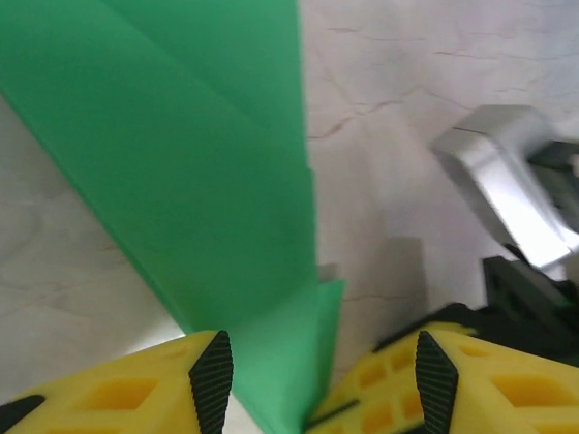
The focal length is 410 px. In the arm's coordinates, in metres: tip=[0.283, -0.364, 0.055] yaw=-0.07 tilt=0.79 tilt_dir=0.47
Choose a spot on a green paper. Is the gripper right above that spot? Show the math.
Green paper: pixel (181, 134)
Where the gripper would land: (251, 314)
Error right in the picture ≈ -0.019 m
Error up in the picture ≈ 0.051 m
Picture right, in the arm's axes = (cos(yaw), sin(yaw)) = (cos(-0.07), sin(-0.07)) = (0.998, -0.070)
Picture up, in the arm's axes = (-sin(yaw), cos(yaw)) = (0.070, 0.998)
Move = error right × picture right + error up × picture up = -0.019 × (0.998, -0.070) + 0.051 × (0.070, 0.998) = (-0.015, 0.052) m
Goal = tip + move = (0.283, -0.364) + (-0.015, 0.052) = (0.268, -0.312) m
Length of the move = √((-0.015)² + 0.052²) = 0.054 m
Lined up (within 0.02 m)? 0.054 ≥ 0.02, so no
